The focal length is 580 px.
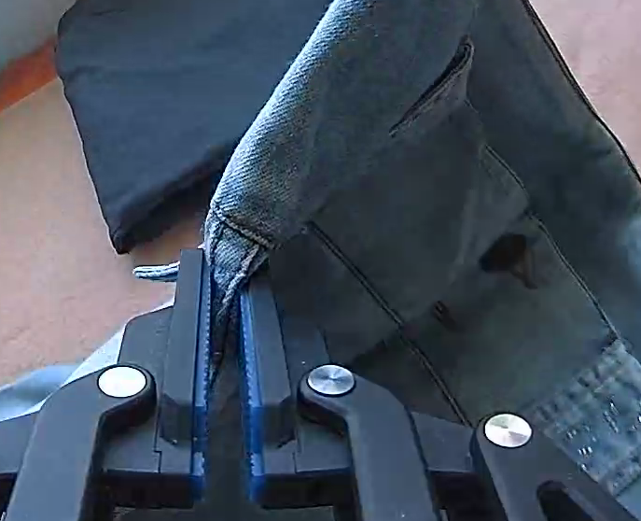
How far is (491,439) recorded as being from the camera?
0.075 m

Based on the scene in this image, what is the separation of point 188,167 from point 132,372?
23.7 cm

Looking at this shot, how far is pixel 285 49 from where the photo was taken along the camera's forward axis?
323 mm

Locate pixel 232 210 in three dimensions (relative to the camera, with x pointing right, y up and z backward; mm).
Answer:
(-18, 10, -116)

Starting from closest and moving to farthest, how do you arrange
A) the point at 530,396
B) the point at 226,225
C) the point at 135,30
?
the point at 226,225
the point at 530,396
the point at 135,30

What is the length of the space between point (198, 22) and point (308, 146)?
0.297 metres

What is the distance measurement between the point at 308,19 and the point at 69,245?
0.209 meters

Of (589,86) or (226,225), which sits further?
(589,86)

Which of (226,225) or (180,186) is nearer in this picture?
(226,225)

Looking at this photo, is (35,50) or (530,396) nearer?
(530,396)

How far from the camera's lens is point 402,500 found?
65 mm

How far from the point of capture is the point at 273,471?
7.3cm

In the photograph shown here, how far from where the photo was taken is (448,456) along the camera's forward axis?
0.077 m

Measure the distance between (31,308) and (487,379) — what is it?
27.2 cm

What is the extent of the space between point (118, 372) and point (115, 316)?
0.811ft

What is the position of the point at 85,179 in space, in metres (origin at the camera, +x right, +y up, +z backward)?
(-0.161, 0.052, -0.371)

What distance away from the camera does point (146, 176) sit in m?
0.310

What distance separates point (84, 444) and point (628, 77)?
327 millimetres

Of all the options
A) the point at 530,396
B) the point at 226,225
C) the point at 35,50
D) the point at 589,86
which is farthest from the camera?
the point at 35,50

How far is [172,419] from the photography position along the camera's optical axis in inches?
3.05

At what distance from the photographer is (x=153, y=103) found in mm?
337

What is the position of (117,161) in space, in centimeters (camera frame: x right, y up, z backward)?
(-11.9, 5.6, -32.2)

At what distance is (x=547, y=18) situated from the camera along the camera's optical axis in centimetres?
32.4
